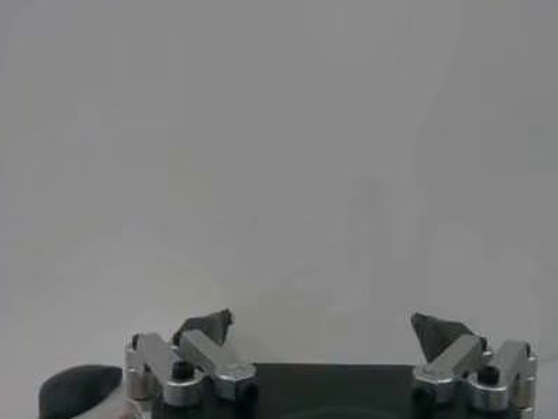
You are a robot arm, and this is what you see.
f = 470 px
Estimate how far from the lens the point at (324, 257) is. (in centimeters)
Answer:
It's roughly 68.1 centimetres from the lens.
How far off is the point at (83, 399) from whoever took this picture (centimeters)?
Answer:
Looks like 48.7 centimetres.
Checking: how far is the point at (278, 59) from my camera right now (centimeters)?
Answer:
The camera is 65.0 centimetres from the point at (278, 59).
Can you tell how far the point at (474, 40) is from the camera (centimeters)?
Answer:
The camera is 60.9 centimetres from the point at (474, 40).
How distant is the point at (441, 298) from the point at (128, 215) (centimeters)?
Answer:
Around 48.5 centimetres, point to point.
